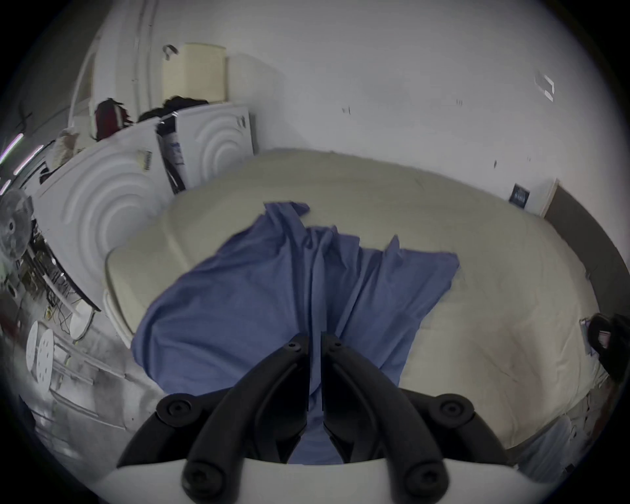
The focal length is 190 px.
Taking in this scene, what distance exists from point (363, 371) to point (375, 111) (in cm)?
115.2

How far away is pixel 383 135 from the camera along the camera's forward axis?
882 millimetres

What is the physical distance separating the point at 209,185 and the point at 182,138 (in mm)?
364

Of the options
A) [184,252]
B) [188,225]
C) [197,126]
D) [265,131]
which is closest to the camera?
[184,252]

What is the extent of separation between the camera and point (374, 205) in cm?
42.3

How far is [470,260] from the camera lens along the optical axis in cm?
29.5

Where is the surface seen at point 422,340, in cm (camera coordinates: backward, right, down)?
(-20.0, 14.0, 11.4)

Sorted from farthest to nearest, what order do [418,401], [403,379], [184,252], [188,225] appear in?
[188,225], [184,252], [403,379], [418,401]

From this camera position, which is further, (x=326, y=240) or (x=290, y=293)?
(x=326, y=240)

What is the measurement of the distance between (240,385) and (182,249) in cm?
37.0

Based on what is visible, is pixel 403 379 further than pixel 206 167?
No

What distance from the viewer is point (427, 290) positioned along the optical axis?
0.245 metres

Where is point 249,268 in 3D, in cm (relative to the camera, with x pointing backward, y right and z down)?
(-27.9, -10.4, 2.4)

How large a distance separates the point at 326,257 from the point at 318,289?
6.4cm

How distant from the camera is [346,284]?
257mm

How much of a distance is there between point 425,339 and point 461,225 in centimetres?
34.0

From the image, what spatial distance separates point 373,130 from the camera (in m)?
0.879

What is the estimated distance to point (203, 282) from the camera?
0.258 meters

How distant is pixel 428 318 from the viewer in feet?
0.727

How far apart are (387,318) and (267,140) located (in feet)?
4.221

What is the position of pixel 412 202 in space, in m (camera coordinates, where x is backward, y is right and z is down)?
(-0.441, 0.256, -0.132)

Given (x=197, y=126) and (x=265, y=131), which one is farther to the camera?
(x=265, y=131)

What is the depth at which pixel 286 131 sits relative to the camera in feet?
3.349
